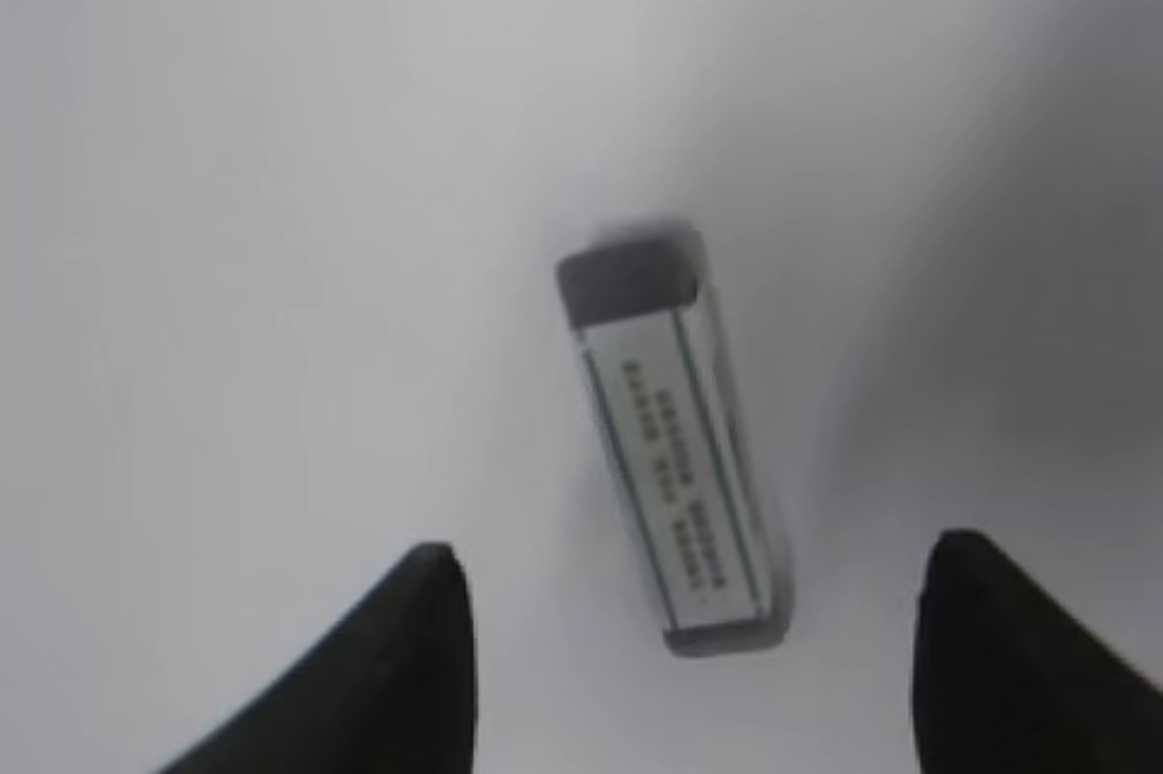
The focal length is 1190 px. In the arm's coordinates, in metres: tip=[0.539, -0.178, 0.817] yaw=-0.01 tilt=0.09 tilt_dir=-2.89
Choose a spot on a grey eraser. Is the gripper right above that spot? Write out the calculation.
Grey eraser: pixel (668, 452)
Going straight down, the gripper lands at: (713, 483)
Offset right in the picture ≈ -0.006 m
Offset up in the picture ≈ 0.004 m
Picture right, in the arm's axes = (cos(yaw), sin(yaw)) = (cos(-0.01), sin(-0.01)) = (1.000, -0.010)
Picture up, in the arm's axes = (-sin(yaw), cos(yaw)) = (0.010, 1.000)
Move = offset right × picture right + offset up × picture up = -0.006 × (1.000, -0.010) + 0.004 × (0.010, 1.000) = (-0.006, 0.004) m
Target = tip + move = (0.539, -0.178) + (-0.006, 0.004) = (0.533, -0.174) m
Length of the move = √((-0.006)² + 0.004²) = 0.007 m
Lined up (within 0.02 m)? 0.007 < 0.02, so yes
